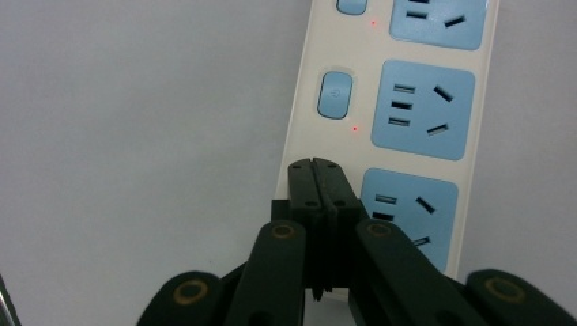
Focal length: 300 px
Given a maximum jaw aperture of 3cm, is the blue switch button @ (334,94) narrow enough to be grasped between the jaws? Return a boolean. true
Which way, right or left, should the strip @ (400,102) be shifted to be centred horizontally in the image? left
